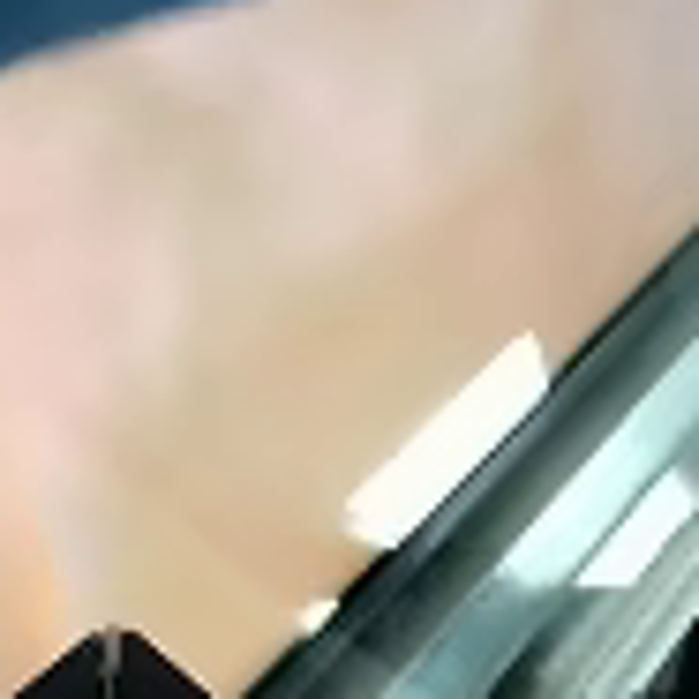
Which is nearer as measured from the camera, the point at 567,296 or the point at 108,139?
the point at 108,139

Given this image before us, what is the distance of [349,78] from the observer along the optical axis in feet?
2.11

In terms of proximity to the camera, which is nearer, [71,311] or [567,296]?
[71,311]

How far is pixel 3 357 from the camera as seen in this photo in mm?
509

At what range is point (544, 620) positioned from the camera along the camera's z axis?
2.534 feet

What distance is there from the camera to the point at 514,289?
2.479 feet

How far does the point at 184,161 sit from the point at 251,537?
13.2 centimetres

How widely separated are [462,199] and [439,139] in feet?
0.10

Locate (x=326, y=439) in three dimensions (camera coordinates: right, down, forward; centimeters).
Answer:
(-0.8, 3.2, 64.9)

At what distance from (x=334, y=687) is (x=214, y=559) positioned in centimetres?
9.3

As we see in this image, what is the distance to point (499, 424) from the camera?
2.484 feet

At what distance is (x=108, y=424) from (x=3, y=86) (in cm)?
10.9

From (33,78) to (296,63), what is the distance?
12.8 cm

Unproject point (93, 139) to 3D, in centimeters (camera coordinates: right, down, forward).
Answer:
(-7.6, -6.3, 53.6)

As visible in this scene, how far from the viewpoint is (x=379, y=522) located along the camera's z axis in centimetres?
68.6

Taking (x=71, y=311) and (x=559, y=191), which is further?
(x=559, y=191)

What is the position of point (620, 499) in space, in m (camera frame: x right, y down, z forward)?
(0.120, 0.068, 0.829)

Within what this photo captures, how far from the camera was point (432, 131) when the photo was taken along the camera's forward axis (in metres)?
0.69

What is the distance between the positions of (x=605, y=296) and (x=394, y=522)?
0.18m

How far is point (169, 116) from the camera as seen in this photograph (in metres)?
0.56

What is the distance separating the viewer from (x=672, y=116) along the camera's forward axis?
860 mm
